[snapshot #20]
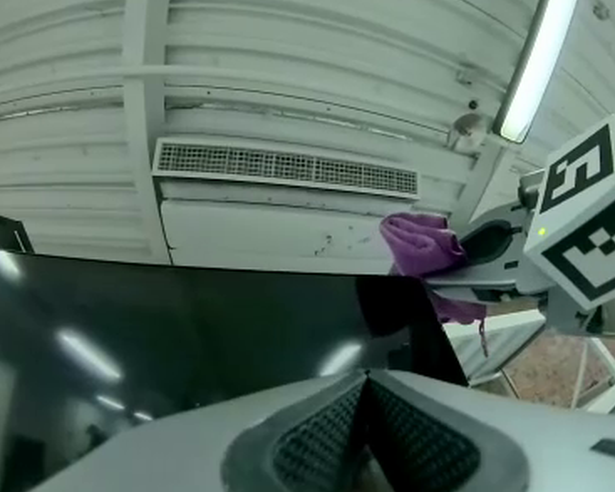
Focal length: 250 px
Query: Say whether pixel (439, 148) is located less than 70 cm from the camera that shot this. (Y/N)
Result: N
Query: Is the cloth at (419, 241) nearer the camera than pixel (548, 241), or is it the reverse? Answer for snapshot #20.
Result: pixel (548, 241)
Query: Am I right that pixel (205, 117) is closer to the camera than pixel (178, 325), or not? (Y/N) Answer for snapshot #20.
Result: N
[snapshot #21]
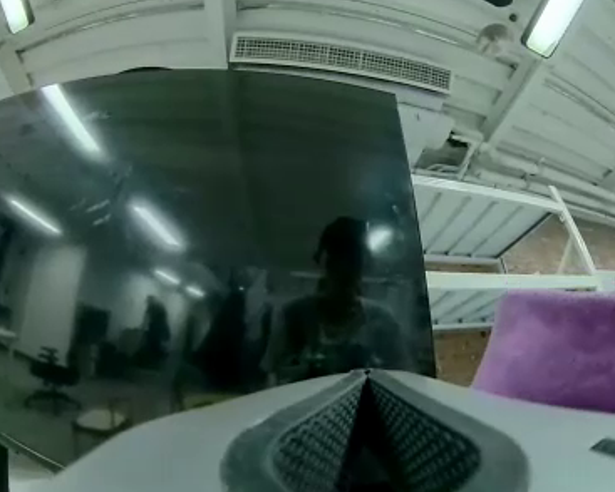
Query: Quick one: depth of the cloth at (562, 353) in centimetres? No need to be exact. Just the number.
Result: 6
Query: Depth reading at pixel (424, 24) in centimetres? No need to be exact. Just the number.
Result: 108
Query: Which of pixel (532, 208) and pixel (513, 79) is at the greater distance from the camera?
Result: pixel (513, 79)
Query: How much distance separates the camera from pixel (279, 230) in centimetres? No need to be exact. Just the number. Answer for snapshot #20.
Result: 122
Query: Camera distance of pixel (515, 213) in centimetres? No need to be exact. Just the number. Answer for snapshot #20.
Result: 17
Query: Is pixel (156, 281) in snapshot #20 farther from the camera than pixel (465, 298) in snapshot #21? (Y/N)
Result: N
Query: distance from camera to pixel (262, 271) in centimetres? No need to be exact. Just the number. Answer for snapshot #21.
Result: 32
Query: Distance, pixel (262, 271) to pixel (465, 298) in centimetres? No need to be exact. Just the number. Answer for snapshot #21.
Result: 93
